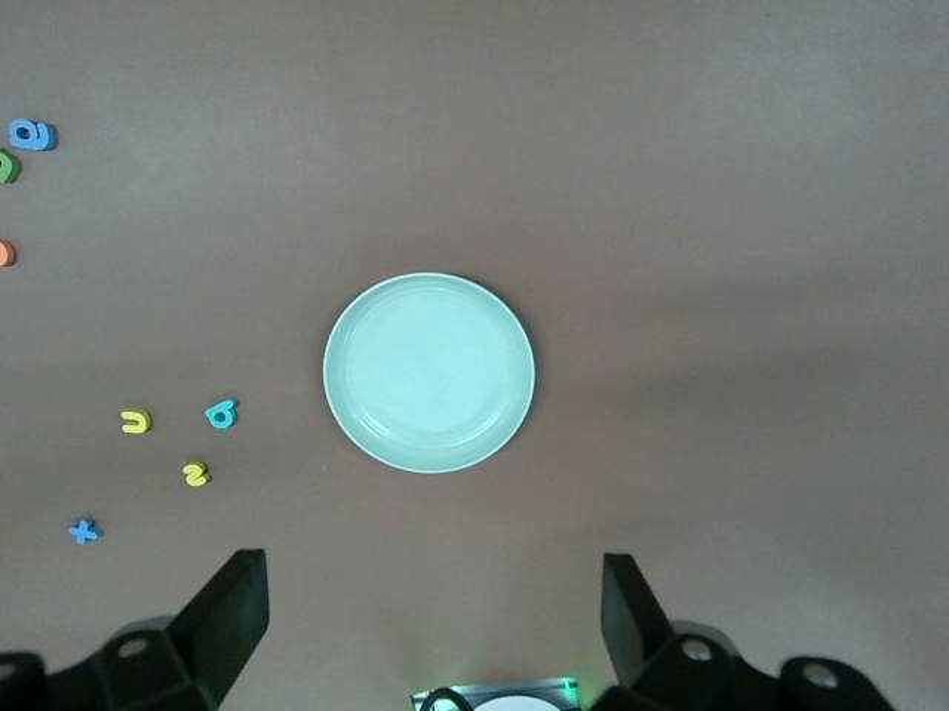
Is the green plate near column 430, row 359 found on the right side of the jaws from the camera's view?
Nope.
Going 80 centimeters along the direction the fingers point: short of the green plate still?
Nope.
